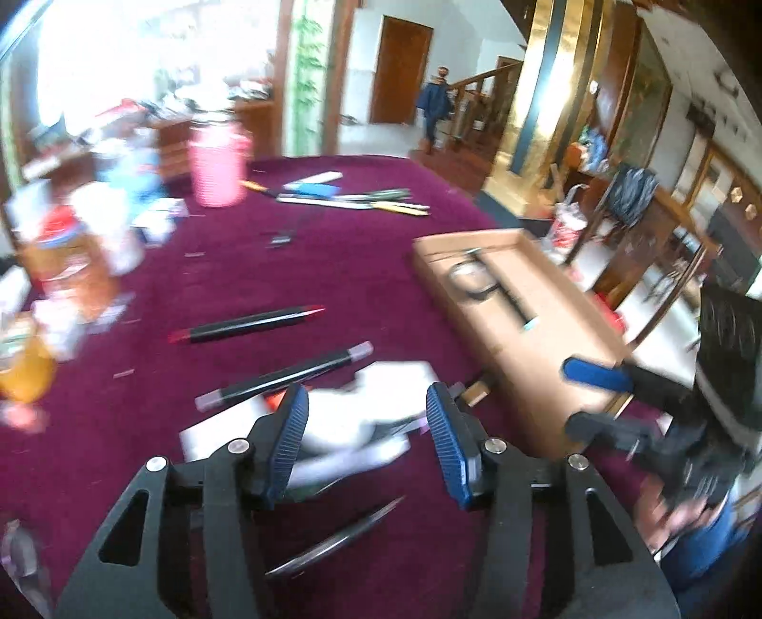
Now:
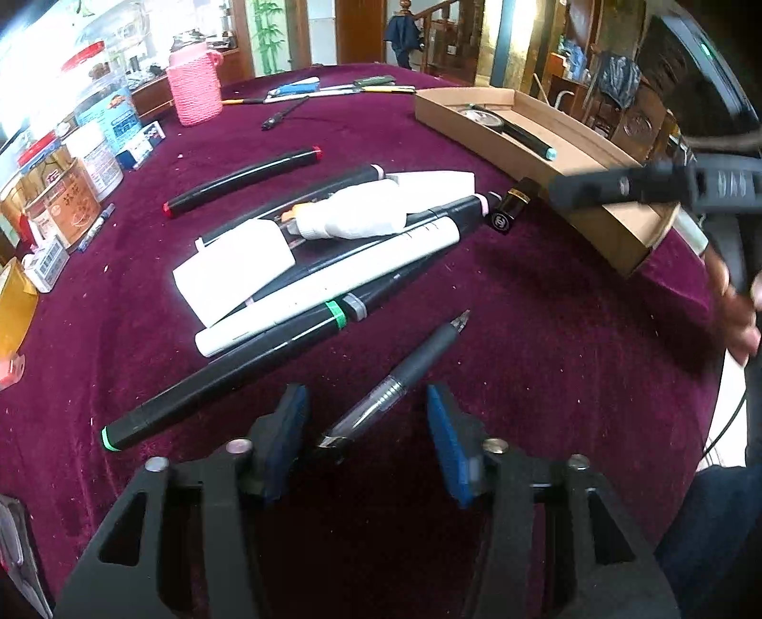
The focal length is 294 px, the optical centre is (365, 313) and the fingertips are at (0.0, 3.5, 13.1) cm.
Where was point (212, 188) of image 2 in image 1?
[215, 332]
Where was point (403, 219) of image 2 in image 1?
[366, 431]
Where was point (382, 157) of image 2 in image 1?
[368, 325]
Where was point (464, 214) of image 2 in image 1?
[414, 433]
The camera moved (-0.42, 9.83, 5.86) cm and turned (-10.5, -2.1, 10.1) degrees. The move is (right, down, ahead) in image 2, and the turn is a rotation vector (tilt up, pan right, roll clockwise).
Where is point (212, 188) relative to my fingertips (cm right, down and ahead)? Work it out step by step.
Same point in image 1: (215, 332)
Lens distortion: too large to triangulate
Estimated depth ~ 20.6 cm
Right of the camera ~ -12.8 cm
Down from the camera ~ -10.4 cm
Offset = (right, down, depth) - fingertips = (-12.8, -10.4, 20.6) - (0.0, 3.5, 13.1) = (-12.8, -13.9, 7.5) cm
Between the fingers? no
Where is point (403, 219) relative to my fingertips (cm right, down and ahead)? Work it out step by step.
Same point in image 1: (366, 431)
Lens distortion: too large to triangulate
Estimated depth ~ 14.0 cm
Right of the camera ~ 1.9 cm
Down from the camera ~ -4.7 cm
Offset = (right, down, depth) - fingertips = (1.9, -4.7, 14.0) - (0.0, 3.5, 13.1) = (1.9, -8.2, 0.9) cm
Between the fingers? no
